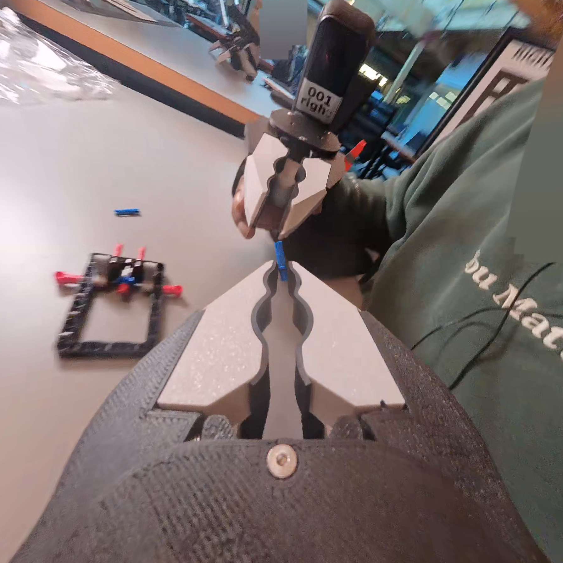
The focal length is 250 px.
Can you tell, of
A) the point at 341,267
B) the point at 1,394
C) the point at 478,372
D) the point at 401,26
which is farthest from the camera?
the point at 401,26

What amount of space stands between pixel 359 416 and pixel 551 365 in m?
0.18

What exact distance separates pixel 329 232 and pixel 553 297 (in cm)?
29.3

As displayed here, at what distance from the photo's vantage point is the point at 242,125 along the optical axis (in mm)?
615

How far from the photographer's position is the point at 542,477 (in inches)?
5.63

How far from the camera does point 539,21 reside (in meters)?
3.69

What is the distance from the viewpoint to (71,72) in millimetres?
415

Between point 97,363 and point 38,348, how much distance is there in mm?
33

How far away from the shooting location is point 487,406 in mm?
173

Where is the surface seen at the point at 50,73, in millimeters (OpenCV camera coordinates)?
(-339, -305, 384)

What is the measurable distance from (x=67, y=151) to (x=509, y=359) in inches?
18.81

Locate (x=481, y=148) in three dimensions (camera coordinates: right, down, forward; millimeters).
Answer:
(215, -142, 273)

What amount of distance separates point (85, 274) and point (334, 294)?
19.2 cm

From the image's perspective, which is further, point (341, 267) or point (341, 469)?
point (341, 267)

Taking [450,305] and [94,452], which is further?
[450,305]

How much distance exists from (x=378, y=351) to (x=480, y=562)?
0.153 ft

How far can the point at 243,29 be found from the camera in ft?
2.88

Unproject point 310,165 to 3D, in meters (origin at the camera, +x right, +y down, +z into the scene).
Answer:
(0.026, -0.100, 0.221)

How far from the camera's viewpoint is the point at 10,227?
8.12 inches

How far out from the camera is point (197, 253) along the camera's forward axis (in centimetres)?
27.7

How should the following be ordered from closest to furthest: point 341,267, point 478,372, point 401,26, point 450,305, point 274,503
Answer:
point 274,503, point 478,372, point 450,305, point 341,267, point 401,26

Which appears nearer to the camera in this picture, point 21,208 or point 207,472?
point 207,472

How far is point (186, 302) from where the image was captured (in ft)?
0.74
